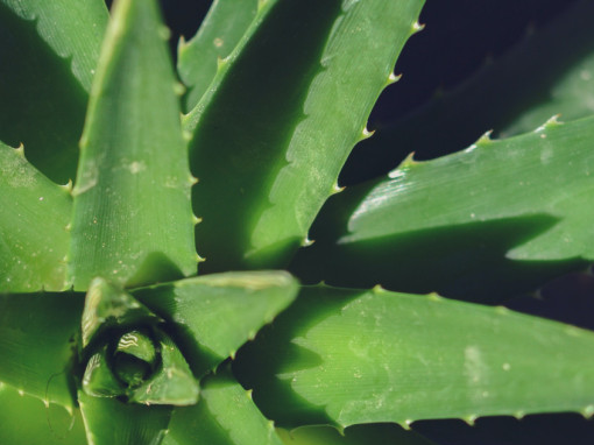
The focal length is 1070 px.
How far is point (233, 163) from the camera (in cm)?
43.1
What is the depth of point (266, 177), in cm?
43.2
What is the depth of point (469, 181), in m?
0.462
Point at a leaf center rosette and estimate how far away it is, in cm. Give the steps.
Pixel: (131, 352)
Opposite edges: (85, 301), (177, 404)
Size in the image = √((177 − 85)² + (404 − 301)²) = 138 px
Actual size ≈ 5.1 cm
Depth = focal length × actual size / size in the image = 1070 × 5.1 / 138 = 39.5 cm
